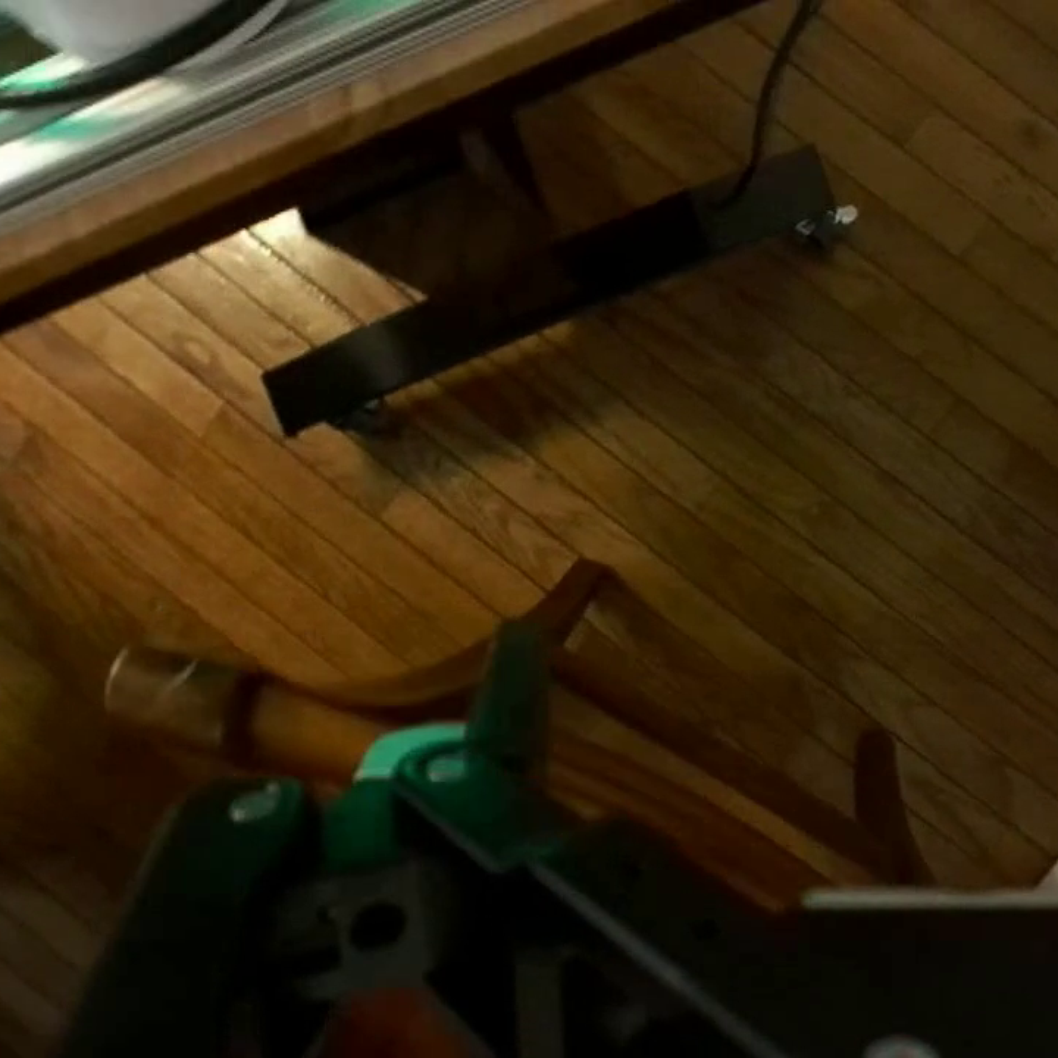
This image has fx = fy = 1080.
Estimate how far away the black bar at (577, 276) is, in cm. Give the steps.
Actual size ≈ 63.7 cm
Opposite edges: (273, 405), (825, 173)
Size in pixels = √((825 − 273)² + (405 − 173)²) = 599 px
Distance from the camera = focal length × actual size ÷ size in pixels = 1080 × 63.7 ÷ 599 = 114.9 cm
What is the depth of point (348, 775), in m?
0.300
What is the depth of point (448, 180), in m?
0.609
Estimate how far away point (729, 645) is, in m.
1.274
